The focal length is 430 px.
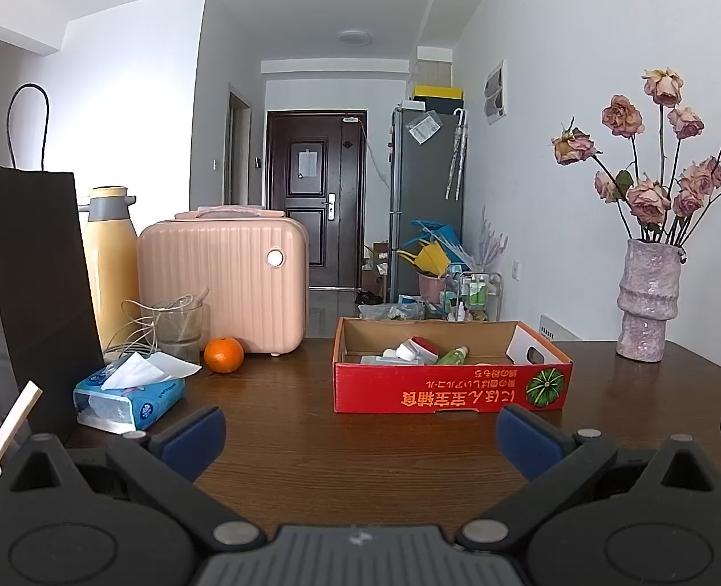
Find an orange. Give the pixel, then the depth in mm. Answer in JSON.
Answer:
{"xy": [224, 355], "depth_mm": 635}

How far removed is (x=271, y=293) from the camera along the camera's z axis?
0.697 m

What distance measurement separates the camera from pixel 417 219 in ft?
9.791

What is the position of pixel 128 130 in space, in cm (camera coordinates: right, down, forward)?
(-167.6, -118.0, 259.9)

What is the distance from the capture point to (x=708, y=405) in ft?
1.656

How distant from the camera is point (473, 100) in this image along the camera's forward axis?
2809 millimetres

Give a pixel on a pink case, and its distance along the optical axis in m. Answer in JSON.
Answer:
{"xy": [223, 283], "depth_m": 0.688}

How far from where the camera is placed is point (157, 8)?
94.84 inches

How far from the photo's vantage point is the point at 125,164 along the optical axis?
2649 mm

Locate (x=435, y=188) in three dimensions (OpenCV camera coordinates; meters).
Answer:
(0.577, -0.807, 3.200)

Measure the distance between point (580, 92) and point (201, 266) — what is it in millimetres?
1433

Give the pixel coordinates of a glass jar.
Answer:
(177, 326)

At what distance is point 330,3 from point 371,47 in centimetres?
111.3

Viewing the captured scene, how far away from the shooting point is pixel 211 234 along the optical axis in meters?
0.668

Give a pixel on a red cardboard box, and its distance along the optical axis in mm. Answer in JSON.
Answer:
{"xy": [451, 395], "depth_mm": 531}

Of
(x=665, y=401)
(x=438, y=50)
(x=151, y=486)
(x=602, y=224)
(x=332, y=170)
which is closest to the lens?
(x=151, y=486)

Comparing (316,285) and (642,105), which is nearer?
(642,105)

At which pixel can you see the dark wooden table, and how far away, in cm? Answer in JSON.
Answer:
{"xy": [365, 455], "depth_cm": 44.4}

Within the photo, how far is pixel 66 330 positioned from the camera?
0.448 meters

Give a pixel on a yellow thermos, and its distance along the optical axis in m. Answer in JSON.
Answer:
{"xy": [109, 266], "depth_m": 0.685}

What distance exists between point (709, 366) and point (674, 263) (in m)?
0.251

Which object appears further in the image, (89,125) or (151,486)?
(89,125)

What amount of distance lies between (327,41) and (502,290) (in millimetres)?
3092
